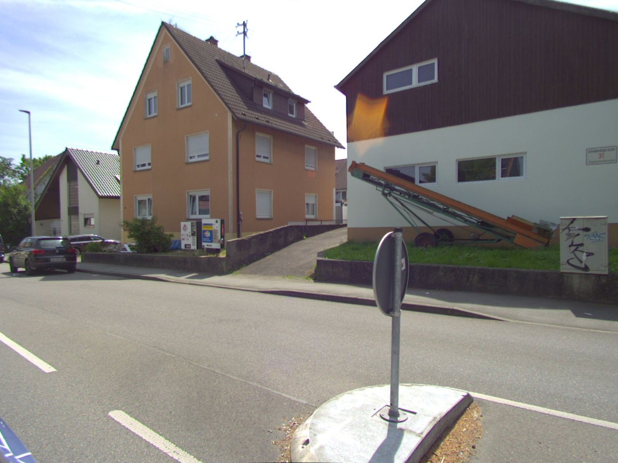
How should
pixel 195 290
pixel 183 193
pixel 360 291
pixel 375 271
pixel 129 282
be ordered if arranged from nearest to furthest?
pixel 360 291
pixel 375 271
pixel 195 290
pixel 129 282
pixel 183 193

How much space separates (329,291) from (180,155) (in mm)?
14011

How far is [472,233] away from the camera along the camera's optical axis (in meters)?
11.2

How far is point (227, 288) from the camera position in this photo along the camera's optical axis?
10745 millimetres

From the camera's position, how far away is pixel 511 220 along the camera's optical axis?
10097mm

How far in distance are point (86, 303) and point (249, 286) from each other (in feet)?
13.0

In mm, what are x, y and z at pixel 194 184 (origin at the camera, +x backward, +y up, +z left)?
(-19340, 2322, 5784)

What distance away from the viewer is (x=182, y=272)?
14455 millimetres

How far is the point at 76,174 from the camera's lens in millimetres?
30463

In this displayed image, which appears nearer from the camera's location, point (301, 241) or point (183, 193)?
point (301, 241)

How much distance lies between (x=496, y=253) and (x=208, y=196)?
13458 mm

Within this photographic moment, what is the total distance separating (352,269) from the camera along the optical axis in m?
10.1

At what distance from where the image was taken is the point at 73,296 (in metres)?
9.90

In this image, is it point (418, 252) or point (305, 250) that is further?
point (305, 250)

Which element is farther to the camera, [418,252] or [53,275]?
[53,275]

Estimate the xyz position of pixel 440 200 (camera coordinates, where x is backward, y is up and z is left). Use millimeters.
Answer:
(-11157, 873, -3776)

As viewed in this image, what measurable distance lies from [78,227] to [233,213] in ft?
63.0

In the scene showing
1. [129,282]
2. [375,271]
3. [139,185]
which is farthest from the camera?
[139,185]

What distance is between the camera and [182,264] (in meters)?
14.7

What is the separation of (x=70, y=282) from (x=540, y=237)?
14.6 m

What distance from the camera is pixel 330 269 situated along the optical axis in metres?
10.5

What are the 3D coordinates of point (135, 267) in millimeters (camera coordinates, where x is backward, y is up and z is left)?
(-16766, -1558, 7649)

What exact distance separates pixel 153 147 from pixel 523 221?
18.7 m
